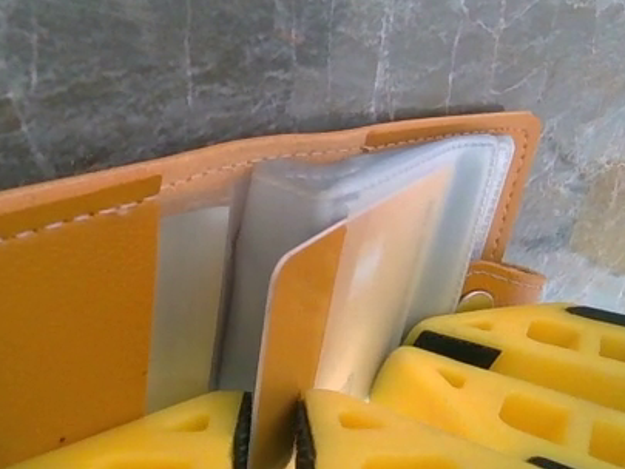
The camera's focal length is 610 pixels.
> How much further from the camera does point 363,381 appear to be than the pale credit card located at 303,315?
1.2 in
> Quick one: point 576,199 or point 405,420, which is farther out from the camera?
Point 576,199
> Range to point 570,173?
7.1 in
